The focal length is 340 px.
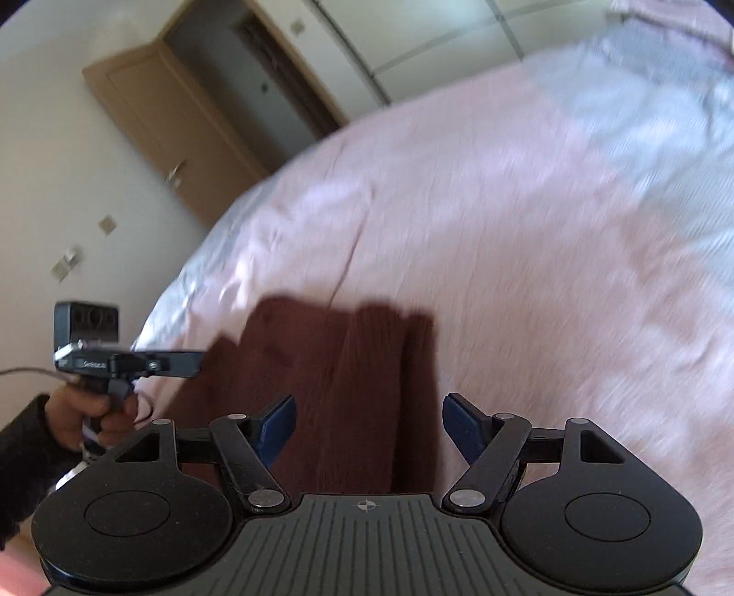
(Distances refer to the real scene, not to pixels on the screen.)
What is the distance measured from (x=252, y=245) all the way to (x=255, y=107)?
3130 mm

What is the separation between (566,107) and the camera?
42.3 centimetres

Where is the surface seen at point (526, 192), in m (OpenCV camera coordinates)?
(0.177, -0.142, 0.341)

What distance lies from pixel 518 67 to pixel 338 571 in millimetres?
1129

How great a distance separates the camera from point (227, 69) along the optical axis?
269.8cm

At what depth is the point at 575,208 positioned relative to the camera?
27.8 cm

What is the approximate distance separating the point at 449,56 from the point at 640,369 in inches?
81.34

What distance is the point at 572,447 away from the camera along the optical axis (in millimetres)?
70

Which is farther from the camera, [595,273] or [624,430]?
[595,273]

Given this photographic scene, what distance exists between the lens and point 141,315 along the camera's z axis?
1562 mm

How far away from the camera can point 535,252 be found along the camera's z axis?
276 millimetres

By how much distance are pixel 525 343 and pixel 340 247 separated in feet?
1.158

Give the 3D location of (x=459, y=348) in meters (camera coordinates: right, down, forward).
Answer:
(0.067, 0.023, 0.252)

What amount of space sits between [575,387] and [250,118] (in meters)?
3.918

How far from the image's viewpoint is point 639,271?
0.612ft

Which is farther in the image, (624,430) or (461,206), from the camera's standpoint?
(461,206)

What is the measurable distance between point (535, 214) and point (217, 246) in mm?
982

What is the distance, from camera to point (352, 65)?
1701 millimetres

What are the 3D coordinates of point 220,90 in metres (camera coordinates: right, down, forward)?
(-1.580, -2.407, 2.779)

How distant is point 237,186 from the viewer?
82.09 inches

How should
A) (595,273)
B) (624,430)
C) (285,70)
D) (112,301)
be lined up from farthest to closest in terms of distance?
(285,70) > (112,301) > (595,273) > (624,430)

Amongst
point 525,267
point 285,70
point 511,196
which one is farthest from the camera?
point 285,70

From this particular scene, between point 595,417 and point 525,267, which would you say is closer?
point 595,417
